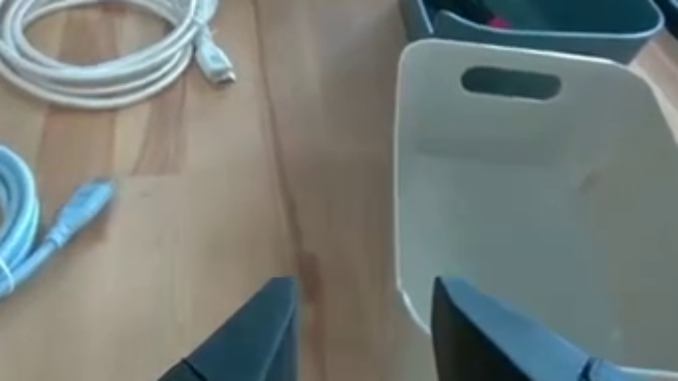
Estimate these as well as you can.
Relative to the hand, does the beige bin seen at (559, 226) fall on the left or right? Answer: right
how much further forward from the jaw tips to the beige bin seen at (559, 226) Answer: approximately 10.1 in
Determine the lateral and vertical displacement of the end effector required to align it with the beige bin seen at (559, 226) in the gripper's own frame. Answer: 5.2 in right; 3.6 in down
